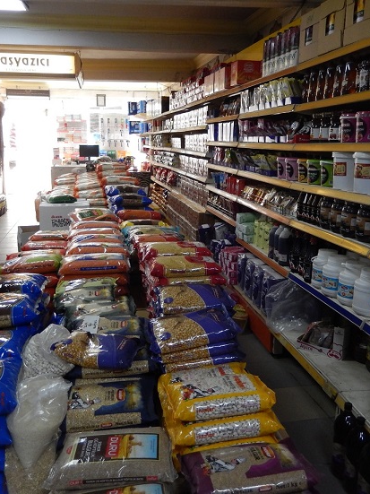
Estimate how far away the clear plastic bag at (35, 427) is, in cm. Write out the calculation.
Edge pixels: (58, 376), (25, 469)
Real span ≈ 38.0 cm
Apparent span = √((58 - 25)² + (469 - 376)²) = 99 px
Focal length ≈ 480 px
Depth = focal length · real span / apparent span = 480 · 38.0 / 99 = 184.2 cm
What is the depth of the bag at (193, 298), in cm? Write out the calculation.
Edge pixels: (151, 305), (232, 299)
Real span ≈ 39.3 cm
Apparent span = √((232 - 151)² + (305 - 299)²) = 81 px
Depth = focal length · real span / apparent span = 480 · 39.3 / 81 = 232.9 cm
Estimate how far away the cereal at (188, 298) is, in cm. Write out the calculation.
Edge pixels: (151, 303), (231, 297)
Real span ≈ 38.6 cm
Apparent span = √((231 - 151)² + (303 - 297)²) = 80 px
Depth = focal length · real span / apparent span = 480 · 38.6 / 80 = 231.6 cm
